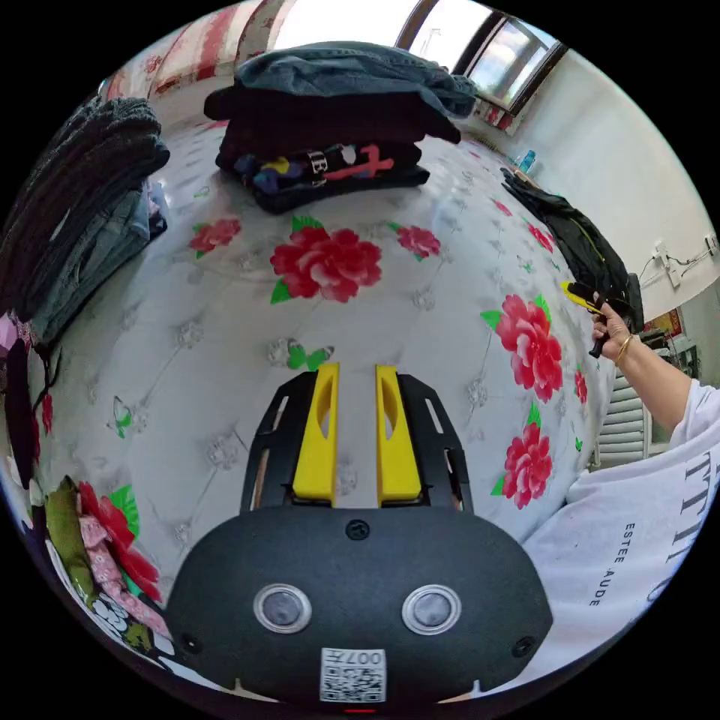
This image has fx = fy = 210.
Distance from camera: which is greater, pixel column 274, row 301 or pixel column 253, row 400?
Pixel column 274, row 301.

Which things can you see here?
There are stacks of folded clothes, a floral-patterned cover, a black and yellow gripper, a window, and part of a person in a white top.

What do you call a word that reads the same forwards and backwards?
A palindrome

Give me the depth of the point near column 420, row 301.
0.260 metres.

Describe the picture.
A fisheye view shows a black and yellow gripper over a white surface with a floral pattern, with piles of folded clothes around it and a person reaching in at the right.

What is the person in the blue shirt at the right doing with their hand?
The shirt is white, not blue, and the hand is holding a black and yellow object.

